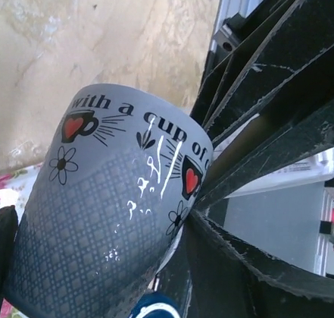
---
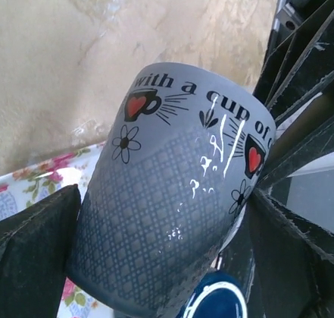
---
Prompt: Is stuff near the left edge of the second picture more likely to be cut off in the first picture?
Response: yes

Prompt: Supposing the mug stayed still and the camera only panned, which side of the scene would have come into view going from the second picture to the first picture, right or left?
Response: right

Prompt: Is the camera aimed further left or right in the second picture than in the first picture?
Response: left

